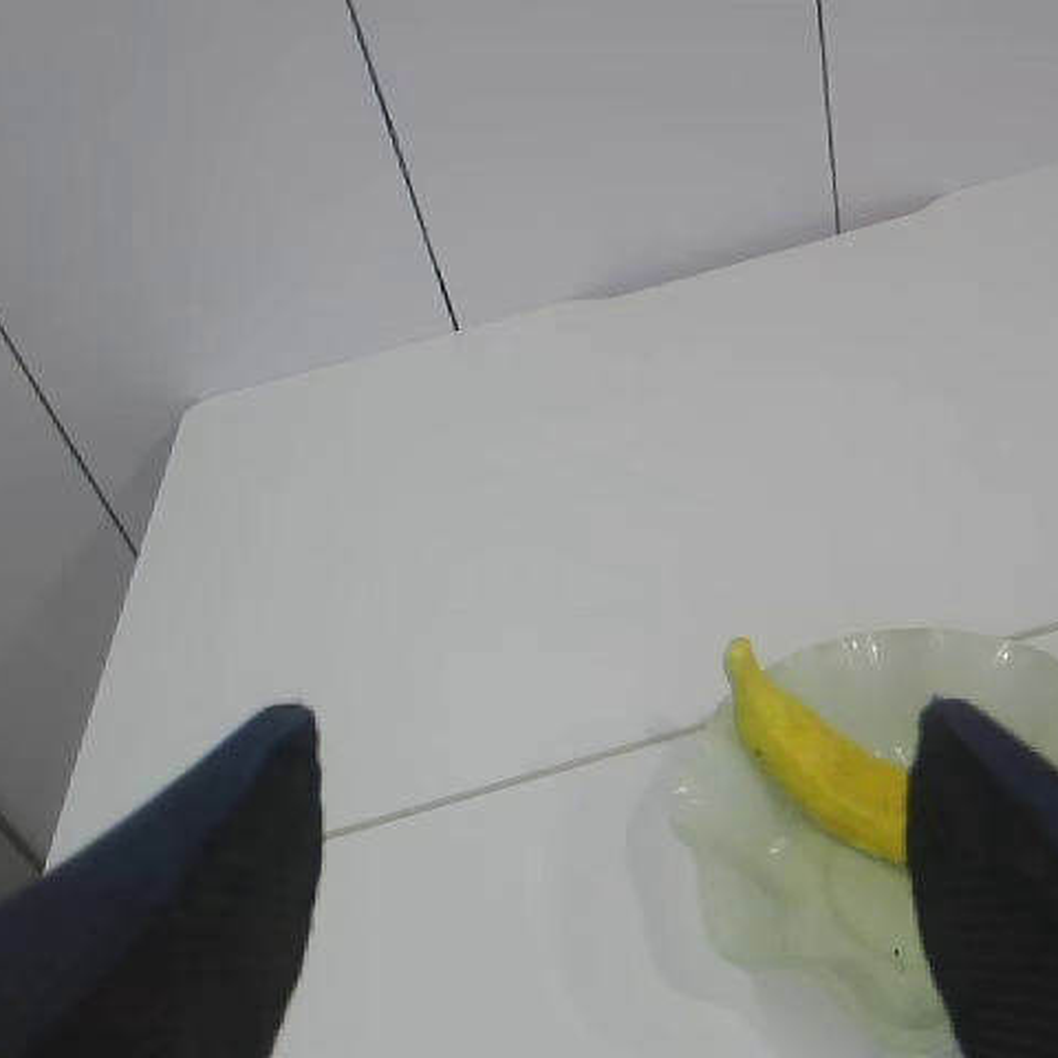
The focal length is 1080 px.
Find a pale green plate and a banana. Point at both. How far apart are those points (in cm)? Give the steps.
Pale green plate: pixel (794, 902), depth ≈ 50.1 cm
Banana: pixel (851, 792), depth ≈ 50.9 cm
Gap in the image plane ≈ 5.6 cm
Depth gap = 50.9 - 50.1 = 0.8 cm
Total distance = sqrt(gap in the image plane^2 + depth gap^2) = sqrt(5.6^2 + 0.8^2) = 5.7 cm
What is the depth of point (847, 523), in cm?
72.7
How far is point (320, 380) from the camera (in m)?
1.09
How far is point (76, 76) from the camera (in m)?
0.92
